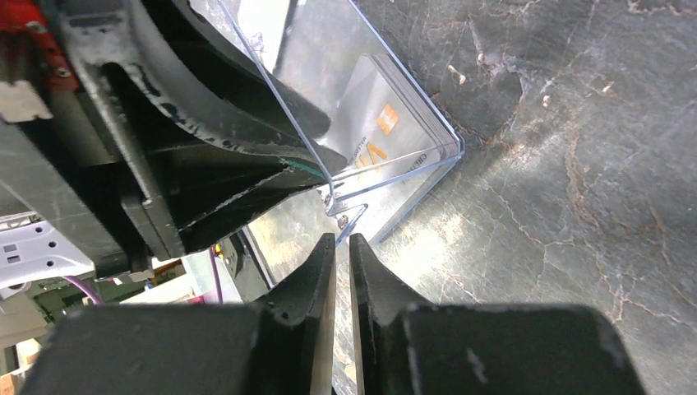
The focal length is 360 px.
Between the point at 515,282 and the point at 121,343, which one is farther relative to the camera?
the point at 515,282

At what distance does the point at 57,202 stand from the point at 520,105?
0.14m

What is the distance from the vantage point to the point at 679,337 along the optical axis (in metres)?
0.10

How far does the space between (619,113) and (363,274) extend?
0.264ft

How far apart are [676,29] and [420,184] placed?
93 mm

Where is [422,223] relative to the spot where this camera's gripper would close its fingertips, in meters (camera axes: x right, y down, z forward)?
(0.036, -0.006, 0.017)

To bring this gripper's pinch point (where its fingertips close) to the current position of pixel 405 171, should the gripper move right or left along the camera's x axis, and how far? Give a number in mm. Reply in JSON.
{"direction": "right", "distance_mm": 27}

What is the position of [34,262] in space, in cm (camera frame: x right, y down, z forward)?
(-30.0, 6.1, 33.8)

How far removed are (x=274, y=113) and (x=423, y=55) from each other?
0.216 feet

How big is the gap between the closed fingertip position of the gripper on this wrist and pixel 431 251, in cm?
4.5

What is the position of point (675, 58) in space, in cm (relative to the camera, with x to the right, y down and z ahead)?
(7.6, -3.3, 8.2)

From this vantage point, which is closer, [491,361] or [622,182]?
[491,361]

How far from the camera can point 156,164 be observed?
4.26 inches

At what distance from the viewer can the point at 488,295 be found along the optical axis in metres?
0.15

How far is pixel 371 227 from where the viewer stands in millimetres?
197

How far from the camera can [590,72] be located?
0.10 metres

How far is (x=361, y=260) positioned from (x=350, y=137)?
0.251 feet

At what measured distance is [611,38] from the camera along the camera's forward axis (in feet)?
0.30

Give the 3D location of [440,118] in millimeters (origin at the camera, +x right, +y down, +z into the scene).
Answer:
(37, -32, 138)

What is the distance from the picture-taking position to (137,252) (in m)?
0.12

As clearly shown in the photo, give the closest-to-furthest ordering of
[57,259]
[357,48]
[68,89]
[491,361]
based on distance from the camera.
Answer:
[491,361]
[68,89]
[357,48]
[57,259]

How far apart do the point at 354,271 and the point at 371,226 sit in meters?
0.10

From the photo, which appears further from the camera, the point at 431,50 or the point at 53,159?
the point at 431,50

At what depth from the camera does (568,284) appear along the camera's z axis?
0.386 ft

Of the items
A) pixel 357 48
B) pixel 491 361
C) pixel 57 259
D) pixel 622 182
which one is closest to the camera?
pixel 491 361

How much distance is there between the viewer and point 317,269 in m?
0.10

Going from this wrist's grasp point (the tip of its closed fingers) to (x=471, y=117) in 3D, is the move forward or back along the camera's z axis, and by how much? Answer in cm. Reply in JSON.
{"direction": "back", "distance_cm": 2.0}
